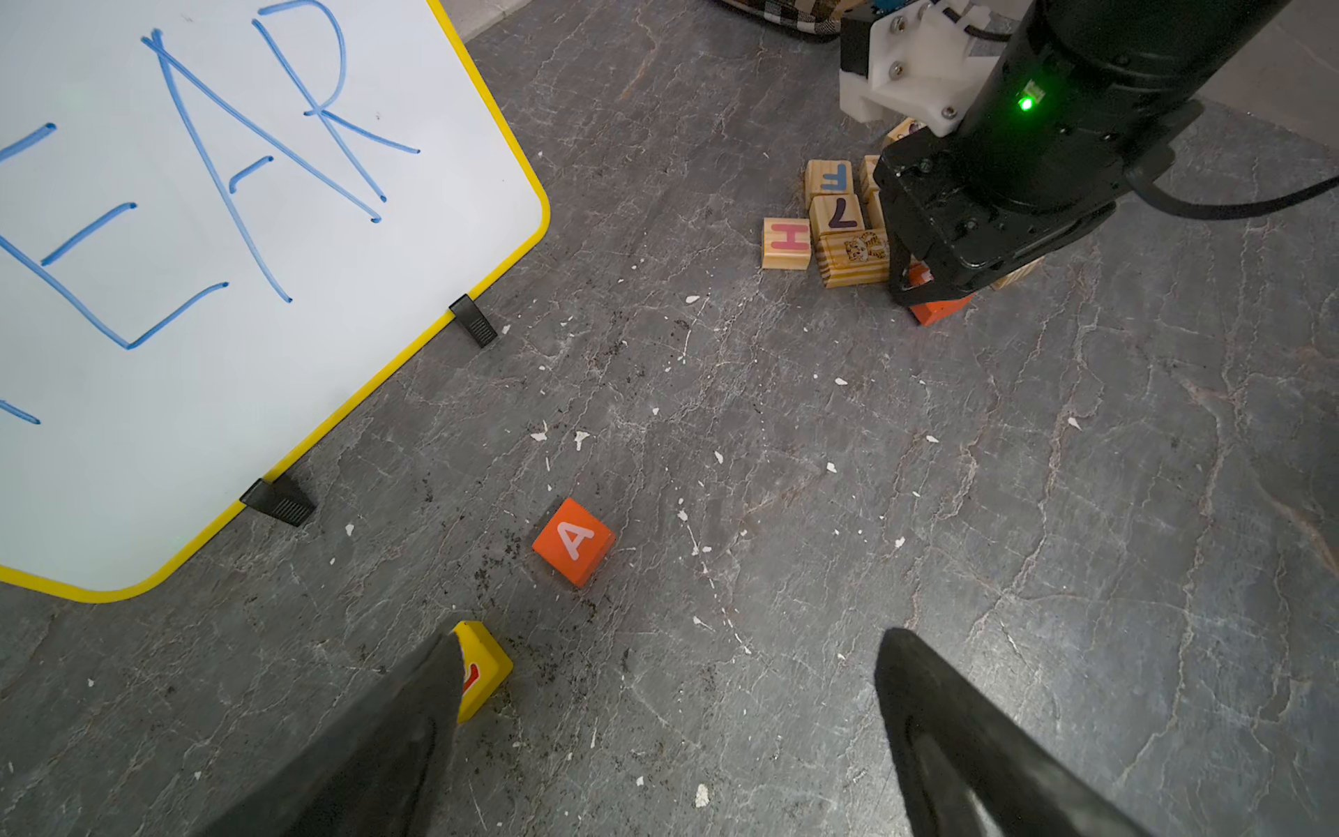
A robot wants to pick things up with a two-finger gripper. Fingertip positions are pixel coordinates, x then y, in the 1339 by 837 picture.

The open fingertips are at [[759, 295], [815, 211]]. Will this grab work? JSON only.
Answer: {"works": false, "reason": "blocked"}

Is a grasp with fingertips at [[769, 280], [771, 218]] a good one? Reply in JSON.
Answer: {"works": true}

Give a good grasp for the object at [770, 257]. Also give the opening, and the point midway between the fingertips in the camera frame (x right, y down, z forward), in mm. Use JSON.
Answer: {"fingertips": [[774, 208], [794, 294]], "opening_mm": 70, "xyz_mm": [77, -94, 315]}

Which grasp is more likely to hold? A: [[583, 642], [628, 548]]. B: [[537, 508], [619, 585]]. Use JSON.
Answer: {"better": "B", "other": "slips"}

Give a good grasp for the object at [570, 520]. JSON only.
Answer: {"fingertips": [[540, 513], [618, 576]]}

